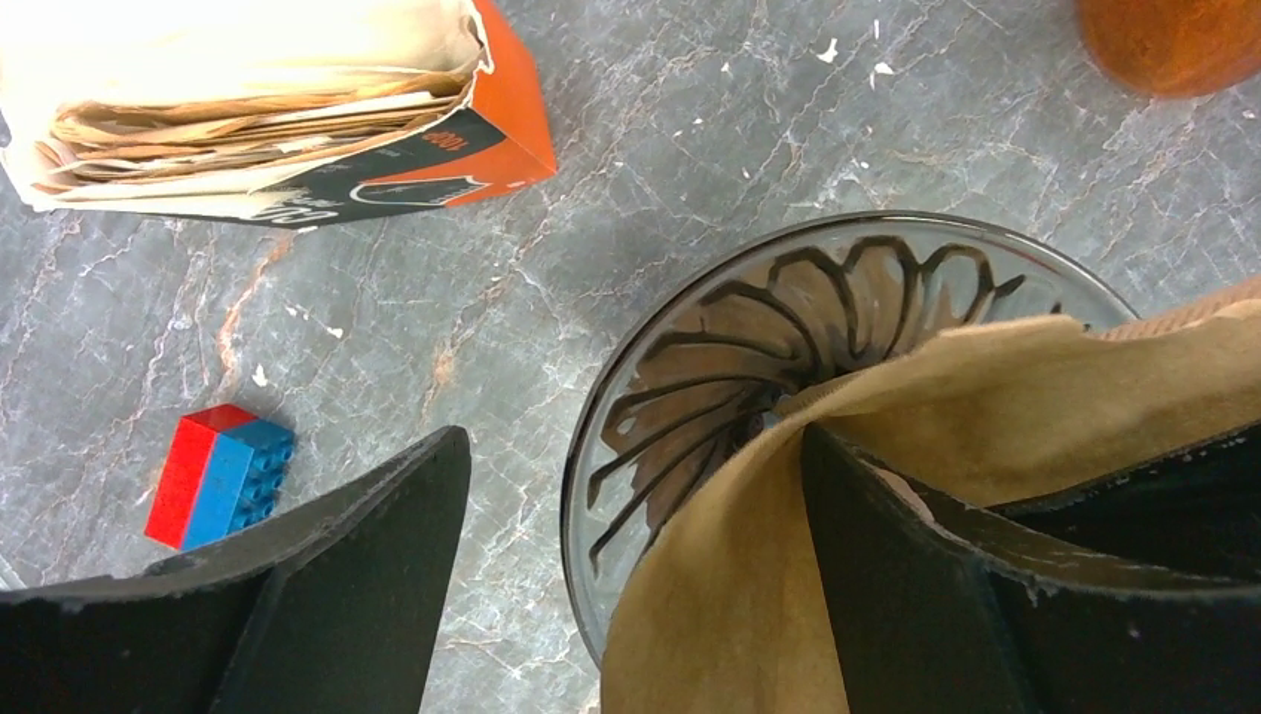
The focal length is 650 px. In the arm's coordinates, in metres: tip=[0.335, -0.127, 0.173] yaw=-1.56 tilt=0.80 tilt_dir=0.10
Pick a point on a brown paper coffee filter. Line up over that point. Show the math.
Brown paper coffee filter: at (952, 402)
Where the gripper would land: (665, 368)
Gap right in the image ≈ 0.064 m
Gap up in the image ≈ 0.011 m, ignoring height (the point only appears below the landing spot because of the viewpoint)
Image right, in the arm's axes = (cos(yaw), sin(yaw)) = (cos(-1.56), sin(-1.56)) = (0.011, -1.000)
Image up, in the arm's axes = (-sin(yaw), cos(yaw)) = (1.000, 0.011)
Move = gap right · image right + gap up · image up = 0.064 · (0.011, -1.000) + 0.011 · (1.000, 0.011) = (0.012, -0.064) m
Goal = tip + move = (0.335, -0.127) + (0.012, -0.064) = (0.347, -0.191) m
Distance to move = √(0.012² + (-0.064)²) = 0.065 m
Lined up to begin with (within 0.02 m)? 0.065 ≥ 0.02, so no
